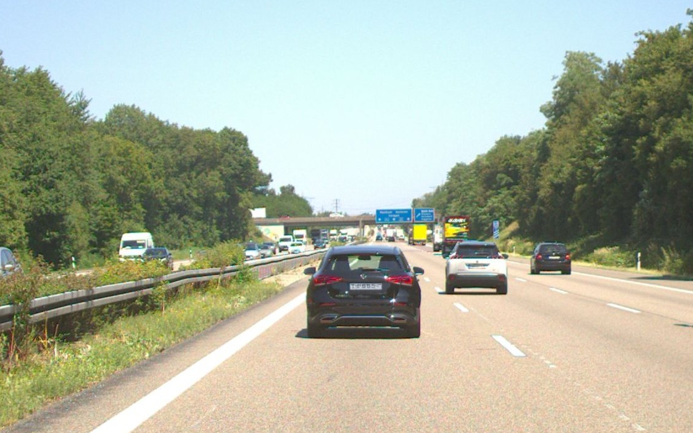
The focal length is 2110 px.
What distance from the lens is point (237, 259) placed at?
60.3 m

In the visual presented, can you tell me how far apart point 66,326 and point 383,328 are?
4.71 m

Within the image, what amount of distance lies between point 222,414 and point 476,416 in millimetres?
2189

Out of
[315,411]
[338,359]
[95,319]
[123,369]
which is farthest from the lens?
[95,319]

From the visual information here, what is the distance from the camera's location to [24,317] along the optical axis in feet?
81.2

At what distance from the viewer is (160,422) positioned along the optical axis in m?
17.6

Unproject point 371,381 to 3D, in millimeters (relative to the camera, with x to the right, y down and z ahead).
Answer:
(267, 1741, 22424)

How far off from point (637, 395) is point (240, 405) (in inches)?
157

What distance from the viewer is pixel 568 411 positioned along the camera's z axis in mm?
18734

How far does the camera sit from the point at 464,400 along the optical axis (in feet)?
65.4

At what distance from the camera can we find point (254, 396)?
798 inches

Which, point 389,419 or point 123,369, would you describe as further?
point 123,369

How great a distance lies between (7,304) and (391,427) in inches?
307

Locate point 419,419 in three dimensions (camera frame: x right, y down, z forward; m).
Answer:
(0.62, 1.71, 17.91)

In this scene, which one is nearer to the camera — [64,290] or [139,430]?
[139,430]

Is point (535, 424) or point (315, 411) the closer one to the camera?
point (535, 424)

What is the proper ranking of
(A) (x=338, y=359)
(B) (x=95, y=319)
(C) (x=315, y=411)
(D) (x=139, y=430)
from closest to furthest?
(D) (x=139, y=430) < (C) (x=315, y=411) < (A) (x=338, y=359) < (B) (x=95, y=319)

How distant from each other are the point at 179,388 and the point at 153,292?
58.5 feet

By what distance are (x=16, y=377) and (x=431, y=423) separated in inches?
234

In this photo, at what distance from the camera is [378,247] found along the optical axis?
31.4m

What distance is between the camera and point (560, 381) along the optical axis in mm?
22571

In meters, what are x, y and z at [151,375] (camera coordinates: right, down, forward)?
(-2.14, 1.74, 23.22)

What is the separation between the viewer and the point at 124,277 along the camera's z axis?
35.4 meters
